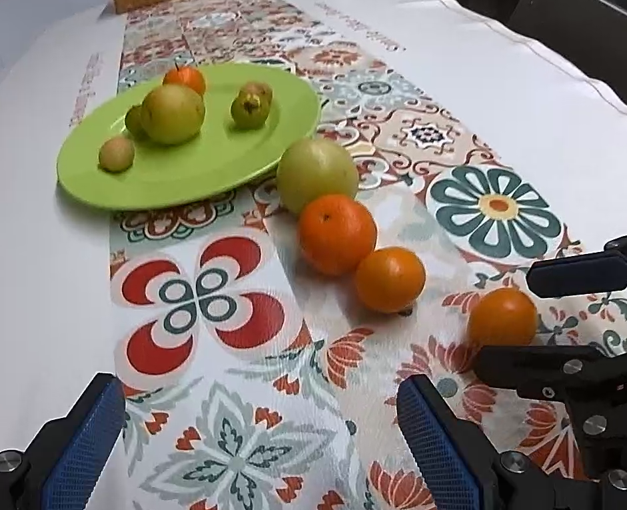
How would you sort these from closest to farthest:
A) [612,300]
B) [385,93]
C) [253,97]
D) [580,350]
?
[580,350] → [612,300] → [253,97] → [385,93]

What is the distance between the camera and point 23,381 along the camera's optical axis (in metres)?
0.18

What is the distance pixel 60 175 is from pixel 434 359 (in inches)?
11.14

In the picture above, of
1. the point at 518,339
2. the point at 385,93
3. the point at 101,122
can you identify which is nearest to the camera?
the point at 518,339

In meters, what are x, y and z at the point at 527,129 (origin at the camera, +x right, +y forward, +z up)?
(0.198, 0.326, 0.114)

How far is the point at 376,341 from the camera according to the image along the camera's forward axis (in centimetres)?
19.3

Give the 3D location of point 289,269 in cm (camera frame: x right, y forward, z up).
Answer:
(-1.3, 22.5, -0.8)

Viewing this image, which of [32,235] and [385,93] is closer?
[32,235]

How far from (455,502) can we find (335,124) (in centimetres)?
29.6

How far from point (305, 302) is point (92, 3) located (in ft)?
6.61

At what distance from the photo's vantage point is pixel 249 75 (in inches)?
14.22

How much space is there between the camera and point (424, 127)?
321 mm

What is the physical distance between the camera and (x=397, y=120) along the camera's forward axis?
0.33 metres

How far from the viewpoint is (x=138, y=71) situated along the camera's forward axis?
1.484ft

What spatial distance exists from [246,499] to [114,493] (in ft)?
0.20

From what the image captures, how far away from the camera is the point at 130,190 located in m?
0.26

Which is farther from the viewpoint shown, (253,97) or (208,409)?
(253,97)

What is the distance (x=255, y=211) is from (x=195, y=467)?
158 millimetres

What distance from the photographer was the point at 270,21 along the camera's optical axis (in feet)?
1.80

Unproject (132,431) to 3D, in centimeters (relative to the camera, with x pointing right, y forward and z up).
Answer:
(-8.2, 16.3, -8.2)

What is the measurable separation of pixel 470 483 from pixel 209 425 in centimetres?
12.6

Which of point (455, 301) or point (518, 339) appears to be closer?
point (518, 339)

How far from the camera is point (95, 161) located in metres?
0.29
